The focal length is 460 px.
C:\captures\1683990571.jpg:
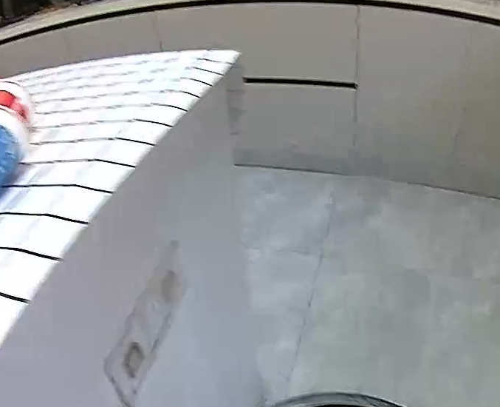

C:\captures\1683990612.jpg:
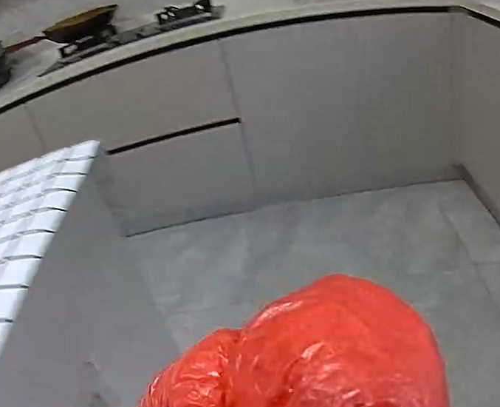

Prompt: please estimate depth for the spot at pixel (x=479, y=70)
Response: Close to 1.395 m.

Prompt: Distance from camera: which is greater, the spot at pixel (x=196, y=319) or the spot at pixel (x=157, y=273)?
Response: The spot at pixel (x=157, y=273).

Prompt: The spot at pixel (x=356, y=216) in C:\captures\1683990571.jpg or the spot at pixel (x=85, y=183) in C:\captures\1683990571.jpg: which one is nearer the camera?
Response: The spot at pixel (x=85, y=183) in C:\captures\1683990571.jpg is closest.

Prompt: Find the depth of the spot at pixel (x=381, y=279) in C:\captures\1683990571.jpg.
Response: It's 1.423 m away.

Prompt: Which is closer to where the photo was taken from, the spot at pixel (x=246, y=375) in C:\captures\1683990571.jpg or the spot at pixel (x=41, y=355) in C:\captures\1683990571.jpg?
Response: The spot at pixel (x=41, y=355) in C:\captures\1683990571.jpg is nearer the lens.

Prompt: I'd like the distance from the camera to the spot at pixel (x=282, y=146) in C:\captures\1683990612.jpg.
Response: I'd say 1.777 m.

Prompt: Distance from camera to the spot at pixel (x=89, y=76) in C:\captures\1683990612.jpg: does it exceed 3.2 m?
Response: no

